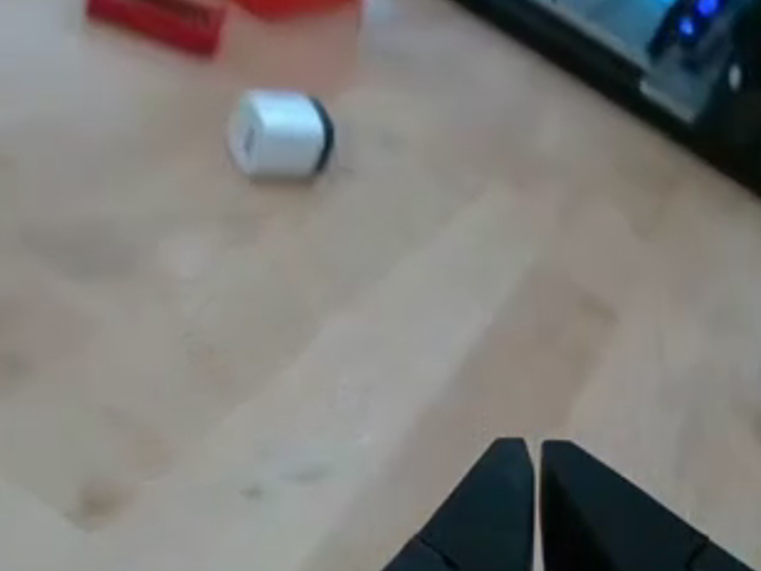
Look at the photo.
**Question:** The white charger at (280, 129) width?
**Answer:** 4.3cm

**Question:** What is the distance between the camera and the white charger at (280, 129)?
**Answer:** 32.4cm

